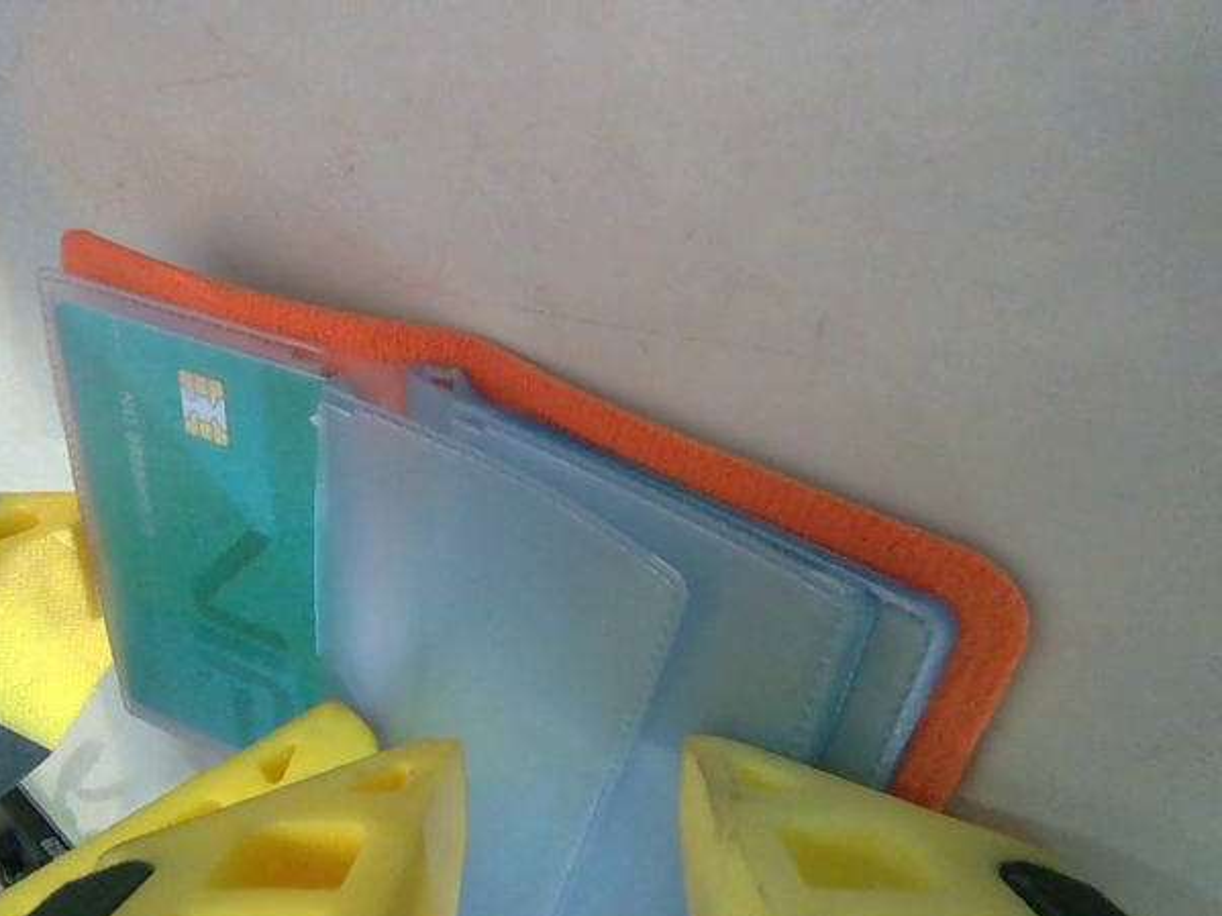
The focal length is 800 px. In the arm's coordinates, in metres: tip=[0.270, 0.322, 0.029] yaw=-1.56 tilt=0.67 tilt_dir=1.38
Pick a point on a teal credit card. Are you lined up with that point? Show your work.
Teal credit card: at (190, 417)
Spot straight below the gripper: (614, 743)
Error right in the picture ≈ -0.065 m
Error up in the picture ≈ 0.035 m
Picture right, in the arm's axes = (cos(yaw), sin(yaw)) = (cos(-1.56), sin(-1.56)) = (0.011, -1.000)
Picture up, in the arm's axes = (-sin(yaw), cos(yaw)) = (1.000, 0.011)
Move = error right × picture right + error up × picture up = -0.065 × (0.011, -1.000) + 0.035 × (1.000, 0.011) = (0.034, 0.065) m
Target = tip + move = (0.270, 0.322) + (0.034, 0.065) = (0.304, 0.387) m
Distance to move = √(0.034² + 0.065²) = 0.073 m
Lined up (within 0.02 m)? 0.073 ≥ 0.02, so no
